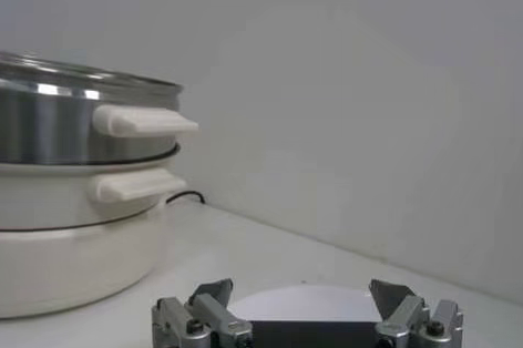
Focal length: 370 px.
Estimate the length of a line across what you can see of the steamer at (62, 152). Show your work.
True size ≈ 21.6 cm
Opposite edges: (62, 63), (62, 309)
Size in the image = 309 − 63 = 246 px
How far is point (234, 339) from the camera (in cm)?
14.2
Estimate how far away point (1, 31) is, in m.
0.861
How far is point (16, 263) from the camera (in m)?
0.304
